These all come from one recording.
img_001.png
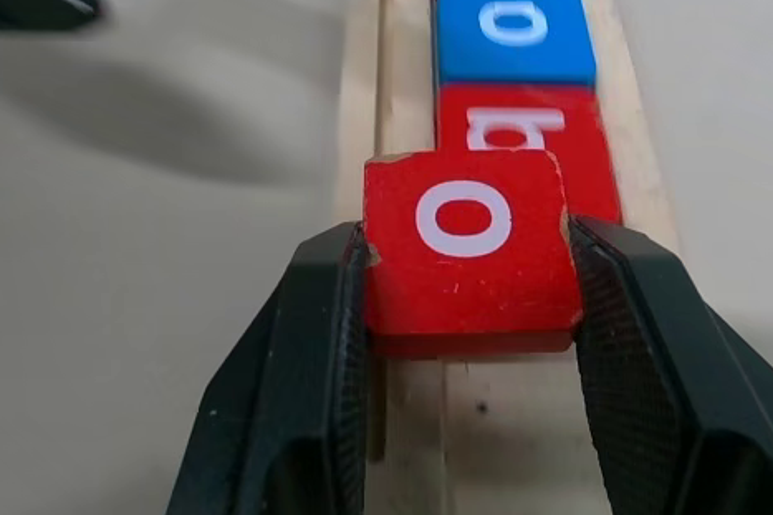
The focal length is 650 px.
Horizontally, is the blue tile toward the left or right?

right

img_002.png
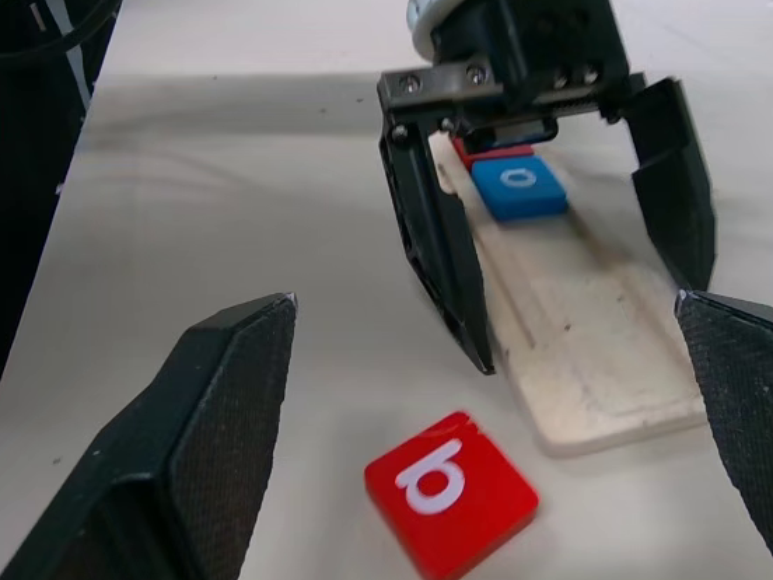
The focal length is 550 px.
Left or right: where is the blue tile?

right

